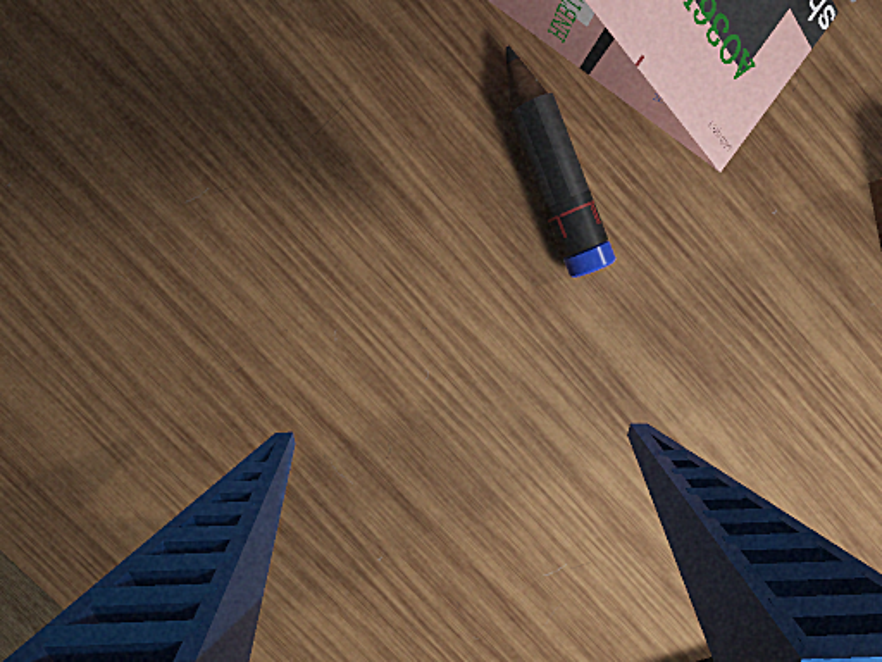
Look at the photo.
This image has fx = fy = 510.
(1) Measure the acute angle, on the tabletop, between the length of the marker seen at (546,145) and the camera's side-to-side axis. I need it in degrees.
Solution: 67 degrees
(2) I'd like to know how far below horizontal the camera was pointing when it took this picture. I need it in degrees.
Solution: 83 degrees
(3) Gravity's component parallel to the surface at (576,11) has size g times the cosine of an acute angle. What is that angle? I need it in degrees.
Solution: 0 degrees
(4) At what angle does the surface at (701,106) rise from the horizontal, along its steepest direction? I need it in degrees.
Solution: 26 degrees
